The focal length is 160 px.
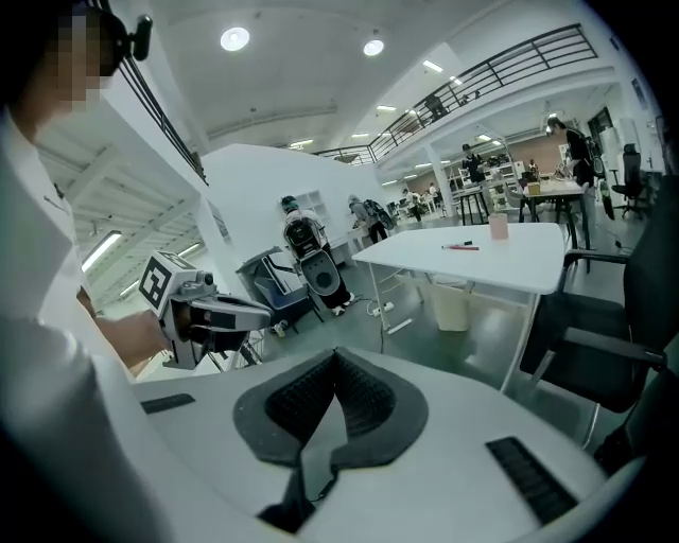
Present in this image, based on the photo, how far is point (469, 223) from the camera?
9.911ft

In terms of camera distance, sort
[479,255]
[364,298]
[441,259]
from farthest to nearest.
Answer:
[364,298], [441,259], [479,255]

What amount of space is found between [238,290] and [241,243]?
1.131 metres

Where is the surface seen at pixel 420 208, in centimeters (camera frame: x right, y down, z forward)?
(352.4, -250.3, 607.0)

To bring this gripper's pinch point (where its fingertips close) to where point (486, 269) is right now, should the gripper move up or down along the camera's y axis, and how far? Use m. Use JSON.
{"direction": "up", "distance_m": 0.046}

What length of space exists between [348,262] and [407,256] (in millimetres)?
3028

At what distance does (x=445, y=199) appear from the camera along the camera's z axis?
164.98 inches

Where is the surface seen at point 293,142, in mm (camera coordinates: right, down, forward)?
(-2163, -6270, 6687)

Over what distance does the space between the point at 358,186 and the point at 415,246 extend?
3760 mm

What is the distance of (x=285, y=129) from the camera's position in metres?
5.604

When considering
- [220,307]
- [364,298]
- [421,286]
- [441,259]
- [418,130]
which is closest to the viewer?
[220,307]

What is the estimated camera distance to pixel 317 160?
3.433 meters

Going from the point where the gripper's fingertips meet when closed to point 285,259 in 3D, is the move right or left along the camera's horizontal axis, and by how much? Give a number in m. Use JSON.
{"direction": "left", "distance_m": 0.719}

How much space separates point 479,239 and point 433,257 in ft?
0.881

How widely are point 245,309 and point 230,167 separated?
3909 mm

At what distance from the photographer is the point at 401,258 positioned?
2.675 feet

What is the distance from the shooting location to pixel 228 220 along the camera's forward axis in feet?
9.228

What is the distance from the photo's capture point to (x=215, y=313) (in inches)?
6.50

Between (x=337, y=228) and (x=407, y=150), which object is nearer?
(x=337, y=228)

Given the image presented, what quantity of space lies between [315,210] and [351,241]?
1.127 metres

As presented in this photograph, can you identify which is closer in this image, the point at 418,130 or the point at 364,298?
the point at 364,298

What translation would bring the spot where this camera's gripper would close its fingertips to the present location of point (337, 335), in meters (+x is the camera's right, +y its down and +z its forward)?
(0.020, 0.666, 1.518)

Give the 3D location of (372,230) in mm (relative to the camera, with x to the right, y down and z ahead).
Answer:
(856, -883, 3692)

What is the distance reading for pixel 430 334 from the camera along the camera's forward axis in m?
1.132

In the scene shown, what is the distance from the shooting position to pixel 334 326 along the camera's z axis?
5.908 feet

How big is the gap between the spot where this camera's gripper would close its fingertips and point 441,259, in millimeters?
695

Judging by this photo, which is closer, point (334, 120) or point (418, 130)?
point (418, 130)
